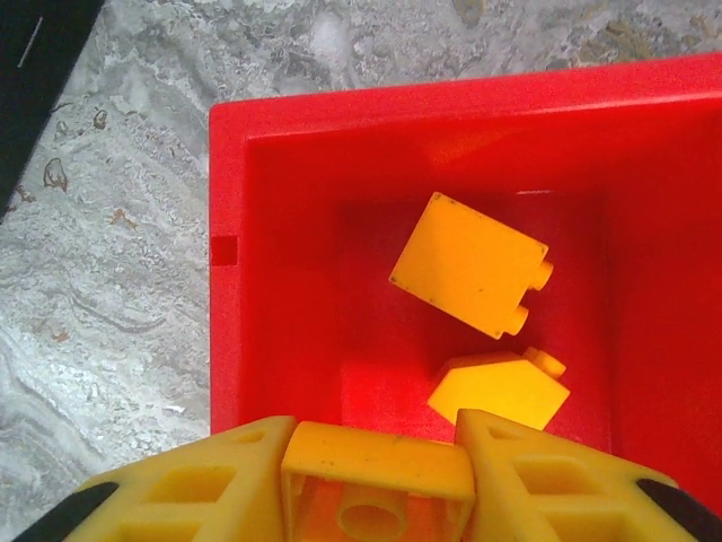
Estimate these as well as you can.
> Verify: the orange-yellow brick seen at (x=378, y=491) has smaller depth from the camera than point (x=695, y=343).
Yes
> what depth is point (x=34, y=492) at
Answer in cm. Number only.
20
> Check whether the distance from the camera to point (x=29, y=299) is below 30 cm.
Yes
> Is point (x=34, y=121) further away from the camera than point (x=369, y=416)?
Yes
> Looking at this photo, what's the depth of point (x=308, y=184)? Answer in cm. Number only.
13
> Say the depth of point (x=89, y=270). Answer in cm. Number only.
20
